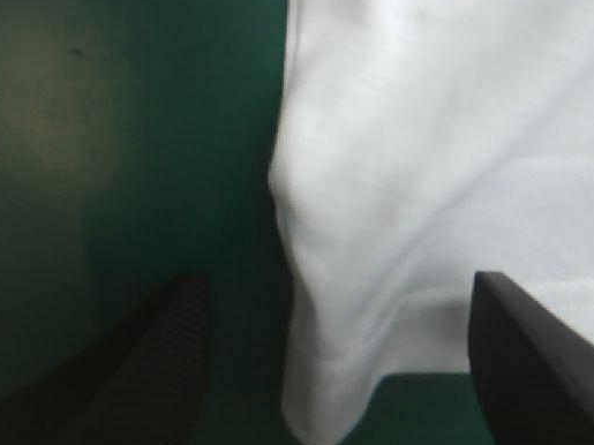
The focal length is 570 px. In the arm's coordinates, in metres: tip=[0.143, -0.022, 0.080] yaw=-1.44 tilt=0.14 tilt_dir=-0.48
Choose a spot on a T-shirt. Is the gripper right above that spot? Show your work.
T-shirt: at (498, 97)
Going straight down, the gripper lands at: (346, 311)
Gap right in the picture ~ 0.034 m
Gap up in the picture ~ 0.043 m
Picture right, in the arm's axes = (cos(yaw), sin(yaw)) = (cos(-1.44), sin(-1.44)) = (0.130, -0.991)
Picture up, in the arm's axes = (-sin(yaw), cos(yaw)) = (0.991, 0.130)
Move = gap right * picture right + gap up * picture up = 0.034 * (0.130, -0.991) + 0.043 * (0.991, 0.130) = (0.047, -0.028) m
Goal = tip + move = (0.143, -0.022) + (0.047, -0.028) = (0.190, -0.050) m
Length of the move = sqrt(0.047**2 + (-0.028)**2) = 0.055 m
Lined up (within 0.02 m)? 0.055 >= 0.02, so no
